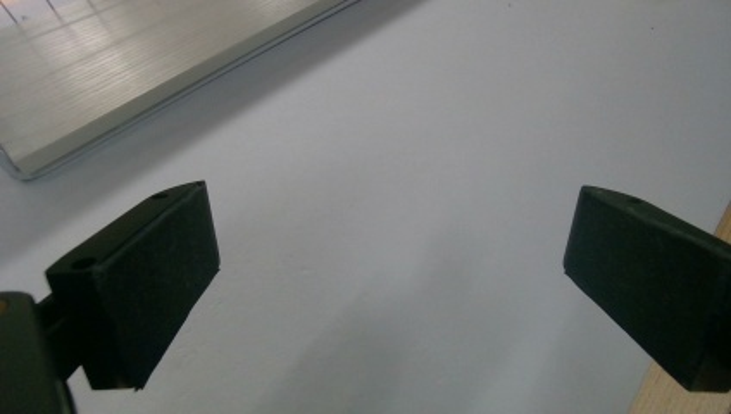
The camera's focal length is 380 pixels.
What's the distance from my viewpoint to the spot at pixel (443,171) (cm)?
Looks like 19.6 centimetres.

How far is the spot at pixel (300,173) located from the spot at pixel (443,171) (cm)?
Just about 7.5 centimetres.

the depth at the spot at pixel (642,318) (cm)?
The camera is 7.6 centimetres from the spot at pixel (642,318).

